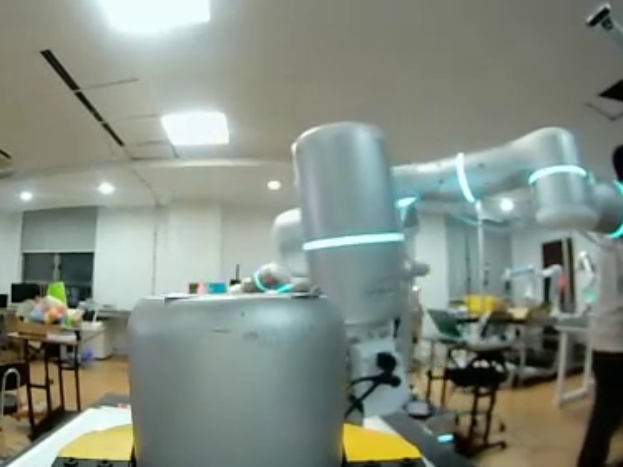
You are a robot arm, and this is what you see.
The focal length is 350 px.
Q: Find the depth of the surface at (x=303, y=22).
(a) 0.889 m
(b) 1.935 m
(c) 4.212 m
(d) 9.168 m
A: (b) 1.935 m
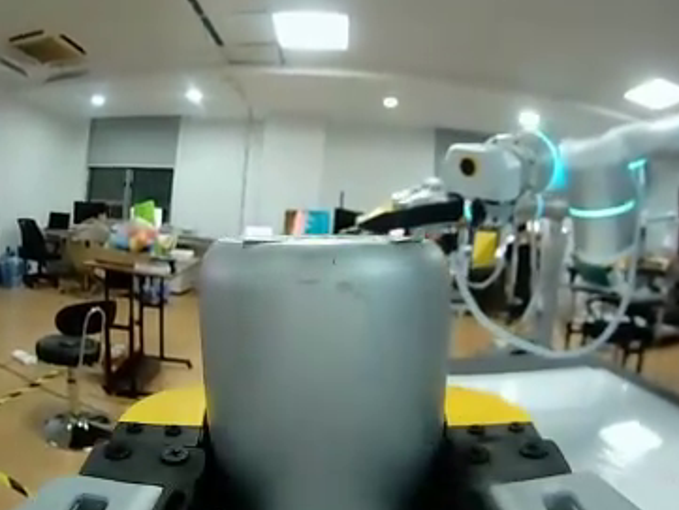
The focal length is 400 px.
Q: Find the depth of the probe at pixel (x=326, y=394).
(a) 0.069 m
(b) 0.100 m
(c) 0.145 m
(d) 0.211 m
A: (a) 0.069 m
